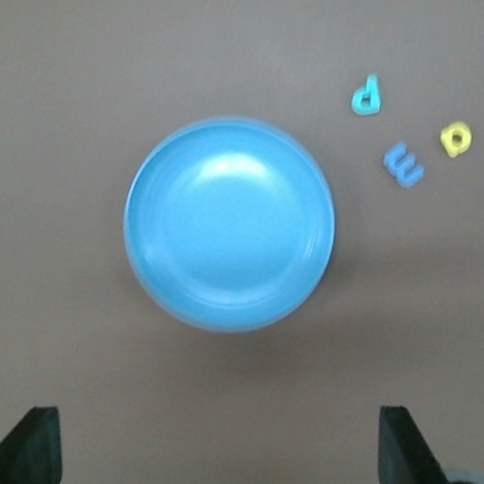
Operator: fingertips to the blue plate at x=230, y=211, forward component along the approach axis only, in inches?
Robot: 14.3
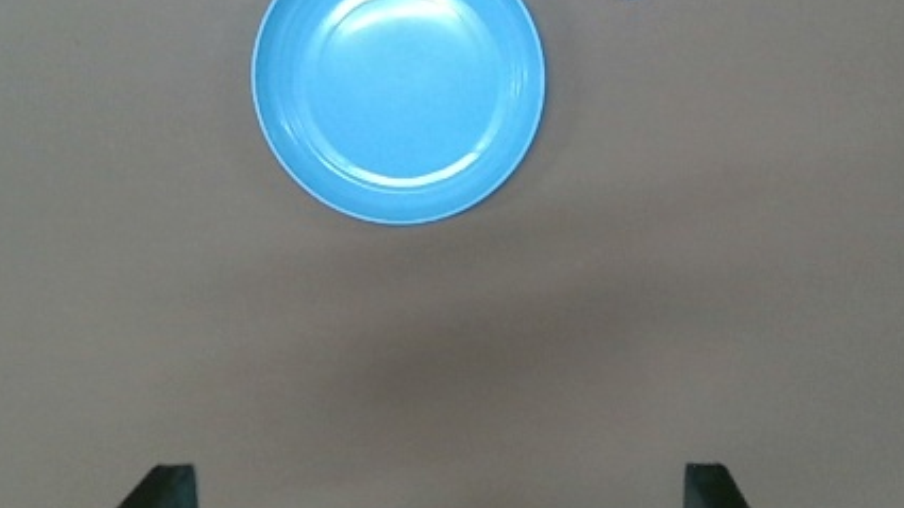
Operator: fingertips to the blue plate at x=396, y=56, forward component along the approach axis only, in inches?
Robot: 16.5
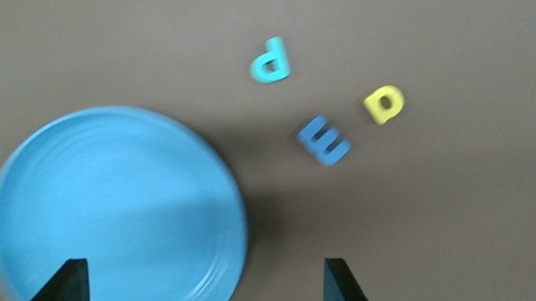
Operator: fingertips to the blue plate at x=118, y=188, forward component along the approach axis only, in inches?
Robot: 6.0
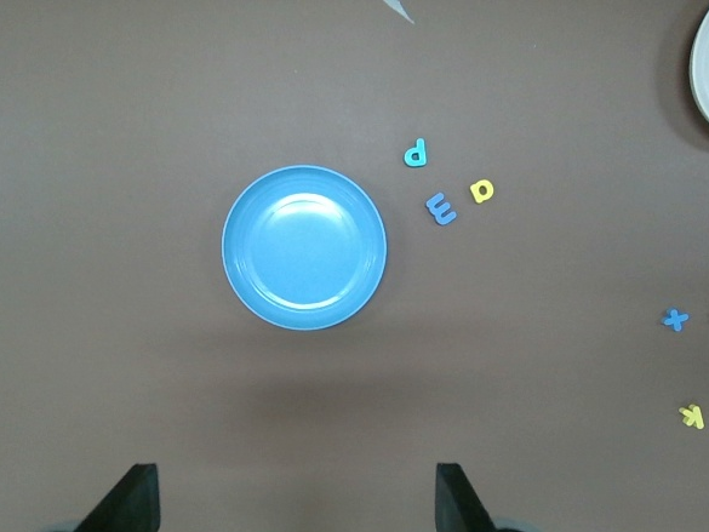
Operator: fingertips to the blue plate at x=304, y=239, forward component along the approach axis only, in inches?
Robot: 16.8
